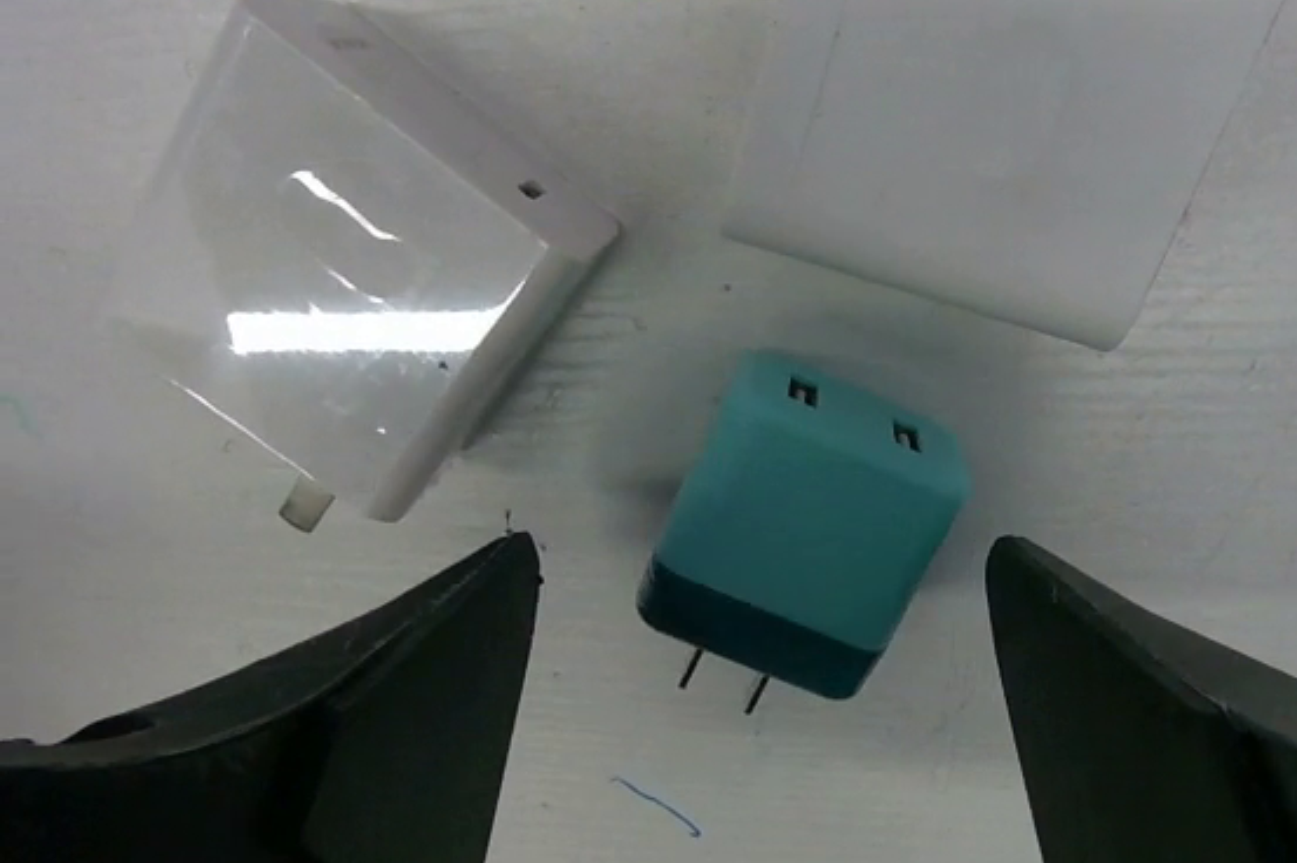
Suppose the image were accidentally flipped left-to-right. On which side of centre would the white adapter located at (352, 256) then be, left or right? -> right
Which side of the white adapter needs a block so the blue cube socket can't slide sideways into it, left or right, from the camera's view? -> right
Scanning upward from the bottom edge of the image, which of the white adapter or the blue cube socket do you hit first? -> the blue cube socket
